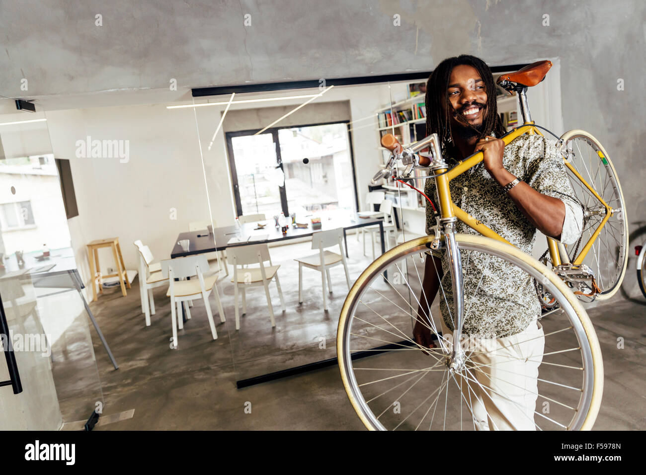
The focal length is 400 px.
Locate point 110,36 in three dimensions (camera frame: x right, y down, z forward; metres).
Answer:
(-1.24, -1.17, 2.35)

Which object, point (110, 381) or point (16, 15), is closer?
point (16, 15)

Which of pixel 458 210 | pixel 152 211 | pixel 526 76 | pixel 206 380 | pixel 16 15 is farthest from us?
pixel 152 211

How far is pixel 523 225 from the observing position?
4.02ft

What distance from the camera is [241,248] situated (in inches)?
115

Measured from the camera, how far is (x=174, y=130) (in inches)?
257

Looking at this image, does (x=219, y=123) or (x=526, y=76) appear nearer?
(x=526, y=76)

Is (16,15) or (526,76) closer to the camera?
(526,76)

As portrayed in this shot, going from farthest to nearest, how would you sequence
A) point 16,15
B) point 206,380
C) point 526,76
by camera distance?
point 206,380 → point 16,15 → point 526,76

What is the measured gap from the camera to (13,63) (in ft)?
7.47

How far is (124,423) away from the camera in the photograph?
2.61 m

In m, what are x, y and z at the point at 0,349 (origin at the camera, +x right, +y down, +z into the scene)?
(-1.53, 0.53, 1.91)

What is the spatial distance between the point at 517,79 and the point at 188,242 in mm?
3332

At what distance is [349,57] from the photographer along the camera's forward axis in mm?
2645

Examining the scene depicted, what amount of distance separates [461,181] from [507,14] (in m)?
2.24

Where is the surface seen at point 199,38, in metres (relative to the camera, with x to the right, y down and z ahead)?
(-0.75, -1.21, 2.45)

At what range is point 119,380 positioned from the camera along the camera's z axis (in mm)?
3199

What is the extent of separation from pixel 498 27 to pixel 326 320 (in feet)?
7.93

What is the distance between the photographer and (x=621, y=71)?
10.2 feet

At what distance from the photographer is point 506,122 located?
3982 millimetres

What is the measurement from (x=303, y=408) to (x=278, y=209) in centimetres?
133

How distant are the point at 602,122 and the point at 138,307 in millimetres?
5204

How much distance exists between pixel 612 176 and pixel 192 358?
3306mm
